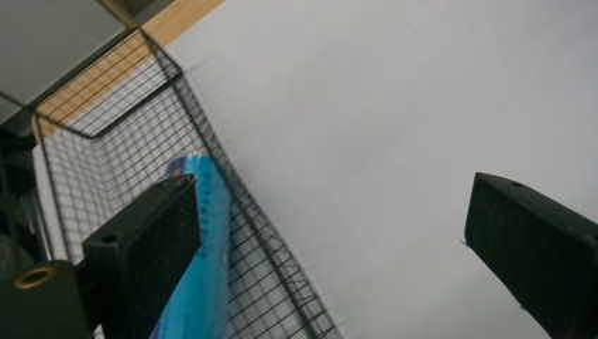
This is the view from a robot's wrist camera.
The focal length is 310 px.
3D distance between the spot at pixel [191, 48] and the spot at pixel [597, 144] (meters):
0.417
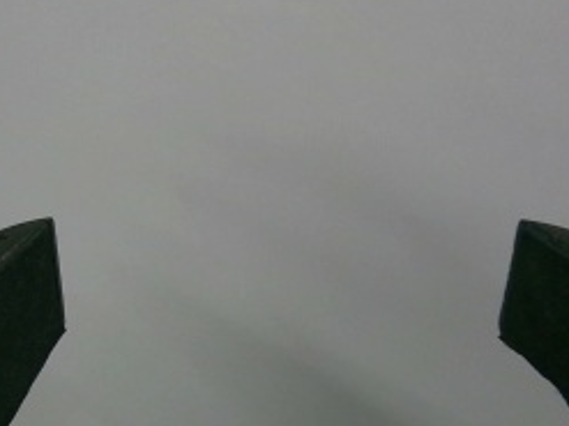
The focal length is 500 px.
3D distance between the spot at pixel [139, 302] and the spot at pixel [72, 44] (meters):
0.132
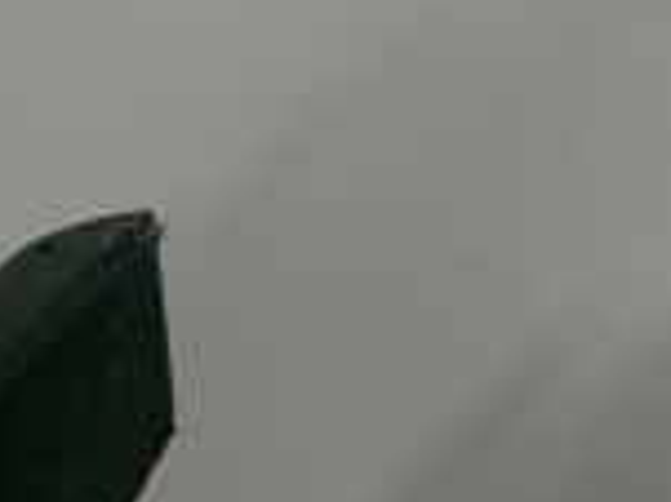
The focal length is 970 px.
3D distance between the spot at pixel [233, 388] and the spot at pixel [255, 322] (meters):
0.011
